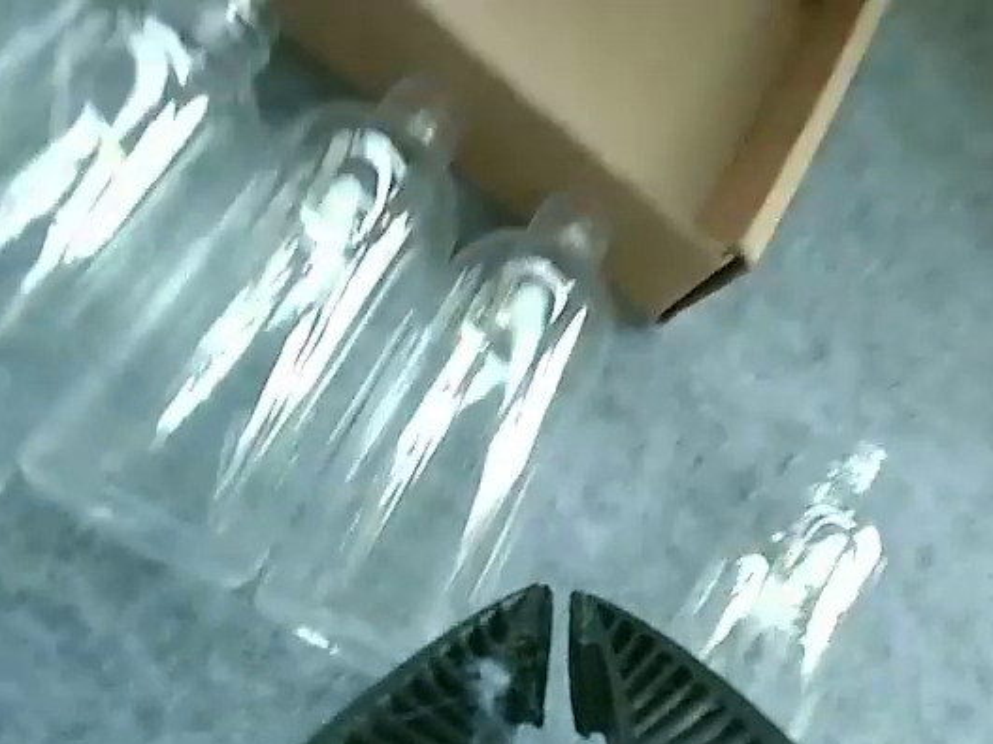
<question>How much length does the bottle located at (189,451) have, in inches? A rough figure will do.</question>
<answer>4</answer>
